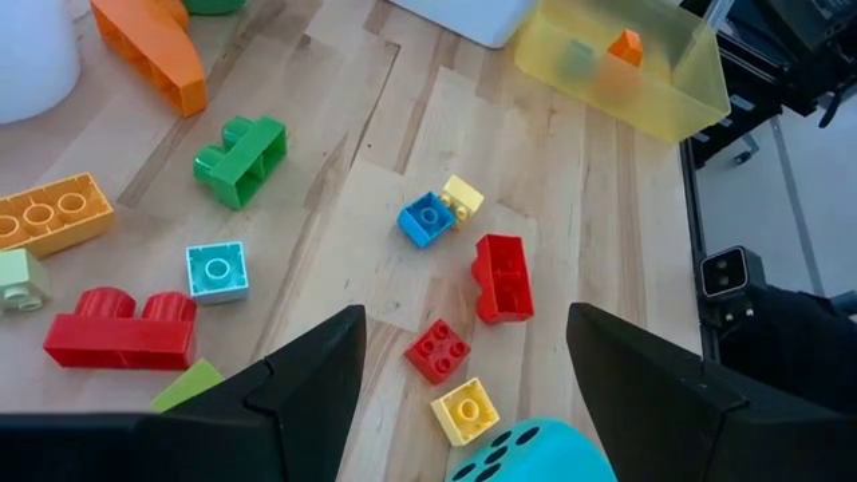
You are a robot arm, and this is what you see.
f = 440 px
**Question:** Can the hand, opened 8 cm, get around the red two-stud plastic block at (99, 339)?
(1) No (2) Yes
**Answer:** (2)

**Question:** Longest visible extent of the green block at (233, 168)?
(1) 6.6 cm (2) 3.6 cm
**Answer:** (1)

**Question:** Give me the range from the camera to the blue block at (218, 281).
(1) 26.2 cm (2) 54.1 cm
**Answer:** (1)

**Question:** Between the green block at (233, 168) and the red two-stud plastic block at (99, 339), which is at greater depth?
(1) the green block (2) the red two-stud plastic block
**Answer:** (1)

